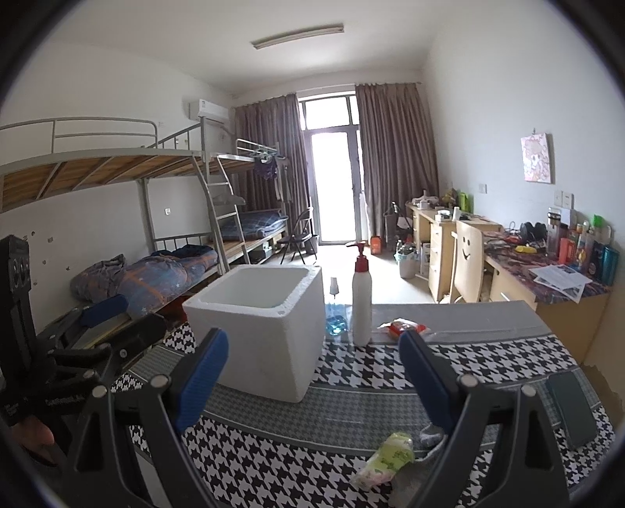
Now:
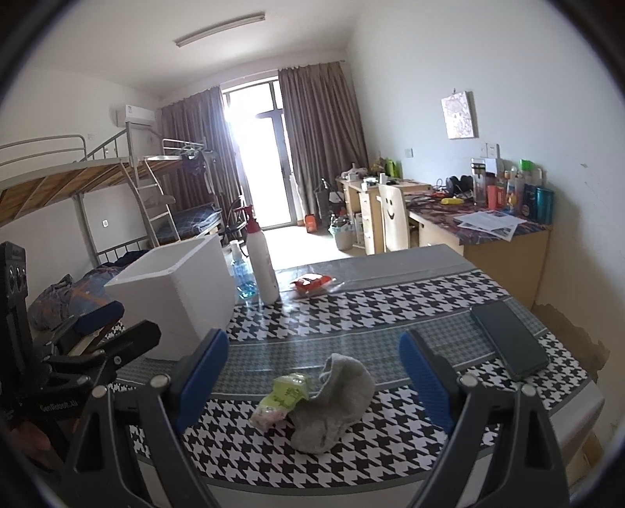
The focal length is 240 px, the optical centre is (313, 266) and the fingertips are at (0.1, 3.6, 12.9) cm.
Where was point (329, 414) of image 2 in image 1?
[426, 475]
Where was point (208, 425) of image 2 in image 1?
[295, 476]
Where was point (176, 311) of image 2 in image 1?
[277, 353]
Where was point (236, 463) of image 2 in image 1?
out of view
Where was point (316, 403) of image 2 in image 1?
[418, 464]
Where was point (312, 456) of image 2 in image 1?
out of view
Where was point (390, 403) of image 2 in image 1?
[476, 465]
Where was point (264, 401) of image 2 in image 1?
[371, 463]
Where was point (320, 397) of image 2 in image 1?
[424, 460]
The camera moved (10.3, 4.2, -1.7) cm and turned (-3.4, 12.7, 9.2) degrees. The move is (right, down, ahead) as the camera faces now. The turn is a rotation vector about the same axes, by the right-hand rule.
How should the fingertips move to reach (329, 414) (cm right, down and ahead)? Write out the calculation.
Match in image 1: (426, 475)
Lens distortion: too large to triangulate
Depth by eye ~ 22.6 cm
Right of the camera ~ 1.7 cm
Down from the camera ~ 16.2 cm
From the fingertips = (right, down, depth) - fingertips = (1.7, 16.2, 22.6) - (0.1, 3.6, 12.9) = (1.6, 12.6, 9.7) cm
If I closed now, would that point be between the fingertips? no
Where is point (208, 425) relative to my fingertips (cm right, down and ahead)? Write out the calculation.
Match in image 1: (295, 476)
Lens distortion: too large to triangulate
Depth by eye ~ 22.8 cm
Right of the camera ~ -13.0 cm
Down from the camera ~ 19.8 cm
From the fingertips = (right, down, depth) - fingertips = (-13.0, 19.8, 22.8) - (0.1, 3.6, 12.9) = (-13.1, 16.2, 9.9) cm
If I closed now, would that point be between the fingertips? no
